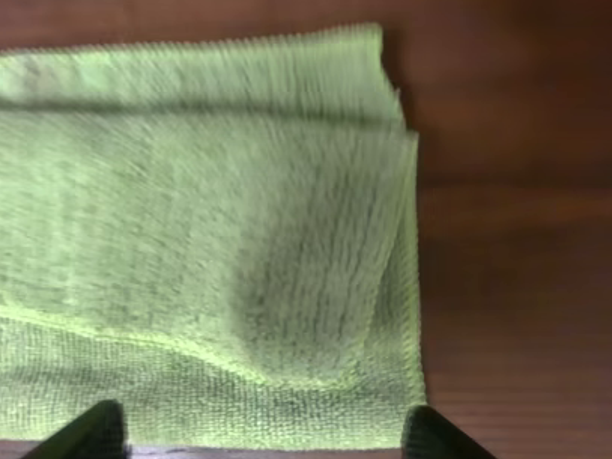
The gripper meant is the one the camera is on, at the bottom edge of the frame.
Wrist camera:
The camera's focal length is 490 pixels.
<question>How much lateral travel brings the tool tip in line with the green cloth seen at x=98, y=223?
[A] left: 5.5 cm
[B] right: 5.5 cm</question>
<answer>[A] left: 5.5 cm</answer>
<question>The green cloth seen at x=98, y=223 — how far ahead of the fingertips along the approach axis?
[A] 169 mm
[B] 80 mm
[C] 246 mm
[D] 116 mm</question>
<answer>[B] 80 mm</answer>
